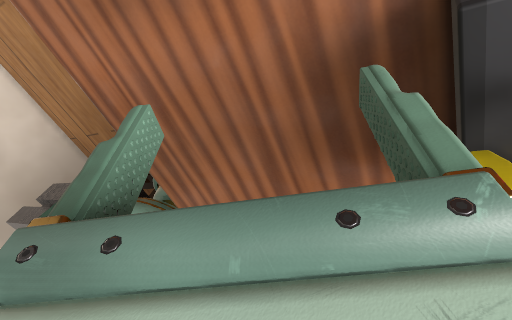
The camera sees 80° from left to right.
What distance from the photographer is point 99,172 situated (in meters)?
0.111

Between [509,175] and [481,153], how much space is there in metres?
0.020

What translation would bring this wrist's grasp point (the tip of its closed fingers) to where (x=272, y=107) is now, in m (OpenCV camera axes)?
(0.015, -0.018, 0.114)

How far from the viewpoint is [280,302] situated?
4.9 cm

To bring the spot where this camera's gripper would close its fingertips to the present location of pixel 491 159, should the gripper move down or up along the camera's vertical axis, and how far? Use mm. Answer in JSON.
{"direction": "down", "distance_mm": 27}

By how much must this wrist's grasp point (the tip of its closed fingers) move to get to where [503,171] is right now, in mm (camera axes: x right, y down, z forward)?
(127, 33, 4)

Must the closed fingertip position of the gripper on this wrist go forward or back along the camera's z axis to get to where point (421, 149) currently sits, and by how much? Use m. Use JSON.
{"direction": "back", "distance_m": 0.061}

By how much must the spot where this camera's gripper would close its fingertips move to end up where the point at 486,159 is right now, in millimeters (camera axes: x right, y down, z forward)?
(125, 27, 14)

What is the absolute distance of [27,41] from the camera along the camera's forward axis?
1.550m

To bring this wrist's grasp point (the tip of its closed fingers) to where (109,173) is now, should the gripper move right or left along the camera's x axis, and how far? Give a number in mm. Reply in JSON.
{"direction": "left", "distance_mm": 52}

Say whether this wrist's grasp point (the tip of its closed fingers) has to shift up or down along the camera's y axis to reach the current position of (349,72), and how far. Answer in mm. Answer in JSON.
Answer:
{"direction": "up", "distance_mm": 35}

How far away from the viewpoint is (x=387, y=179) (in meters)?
0.273

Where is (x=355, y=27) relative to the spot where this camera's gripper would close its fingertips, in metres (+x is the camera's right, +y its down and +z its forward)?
(0.065, -0.058, 0.047)

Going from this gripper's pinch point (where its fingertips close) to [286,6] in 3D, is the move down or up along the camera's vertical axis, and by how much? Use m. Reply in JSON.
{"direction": "up", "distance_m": 0.075}

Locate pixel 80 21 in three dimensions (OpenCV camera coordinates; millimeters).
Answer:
(-159, -126, 276)

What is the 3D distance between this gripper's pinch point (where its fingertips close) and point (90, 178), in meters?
0.079

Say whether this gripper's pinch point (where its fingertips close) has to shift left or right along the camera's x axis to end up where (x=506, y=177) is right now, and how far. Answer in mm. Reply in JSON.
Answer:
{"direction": "right", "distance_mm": 126}

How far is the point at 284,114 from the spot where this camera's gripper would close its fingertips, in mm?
118
